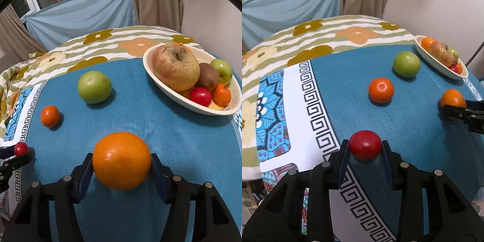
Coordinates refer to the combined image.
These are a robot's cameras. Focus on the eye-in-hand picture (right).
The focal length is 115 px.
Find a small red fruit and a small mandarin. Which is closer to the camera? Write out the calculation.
Small red fruit: at (365, 144), depth ≈ 9.9 cm
Small mandarin: at (380, 90), depth ≈ 14.9 cm
Depths: 9.9 < 14.9
Closer: small red fruit
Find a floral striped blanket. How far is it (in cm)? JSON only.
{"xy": [338, 39], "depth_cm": 57.5}
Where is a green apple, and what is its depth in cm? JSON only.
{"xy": [406, 64], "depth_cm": 17.5}
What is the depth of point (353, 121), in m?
0.152
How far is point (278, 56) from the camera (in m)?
0.482
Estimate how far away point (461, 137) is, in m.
0.159
